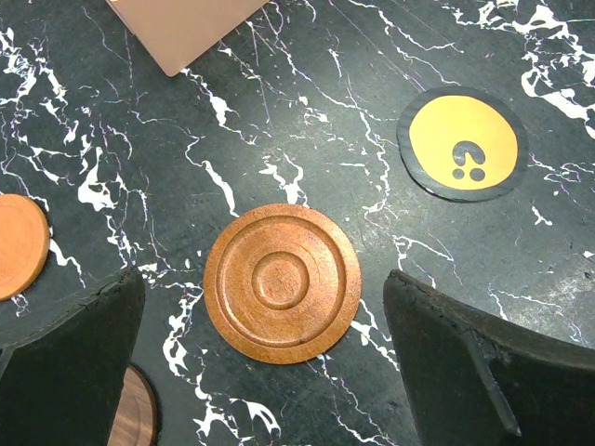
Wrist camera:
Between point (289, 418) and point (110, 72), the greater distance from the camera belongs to point (110, 72).
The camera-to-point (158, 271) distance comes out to twelve inches.
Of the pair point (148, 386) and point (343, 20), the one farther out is point (343, 20).
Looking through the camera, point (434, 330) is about four inches away.
